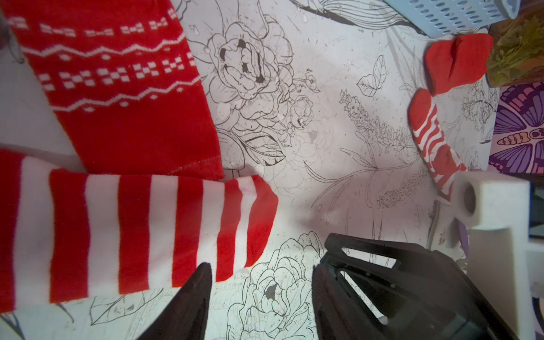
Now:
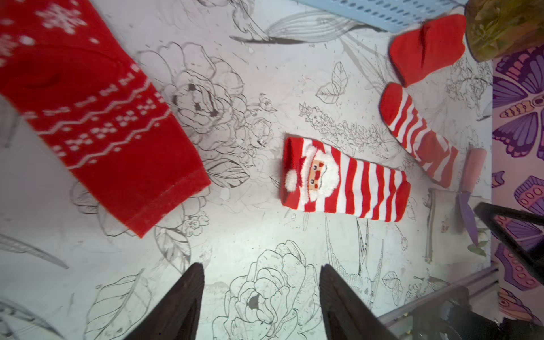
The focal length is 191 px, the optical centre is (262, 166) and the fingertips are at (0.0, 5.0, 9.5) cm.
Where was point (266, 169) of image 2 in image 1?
[302, 152]
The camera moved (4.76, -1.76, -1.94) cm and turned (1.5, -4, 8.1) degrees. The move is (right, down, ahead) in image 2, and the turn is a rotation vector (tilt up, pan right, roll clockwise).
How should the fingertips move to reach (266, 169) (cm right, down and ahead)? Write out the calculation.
In image 1: (302, 152)
Lens distortion: small
Corrected for the turn = (302, 152) rotated by (-1.5, 4, -8.1) degrees = (314, 150)
Shift in x = 314 - 266 = 48 px
Pixels from centre = 314 - 262 = 52 px
Depth = (focal length * move right - pixels from centre * move ahead) / shift = (191 * 4.76 - 52 * (-1.94)) / 48 = (909.16 - (-100.88)) / 48 = 1010.04 / 48 = 21.0 cm
Right of the camera = (x - centre x) * depth / focal length = (266 - 262) * 21.0 / 191 = 0.4 cm
Down from the camera = (y - centre y) * depth / focal length = (169 - 166) * 21.0 / 191 = 0.3 cm
Offset = (right, down, depth) - fingertips = (0.4, 0.3, 21.0) - (0.0, 5.0, 9.5) = (0.4, -4.7, 11.5) cm
Would closing now pinch that exact spot? no
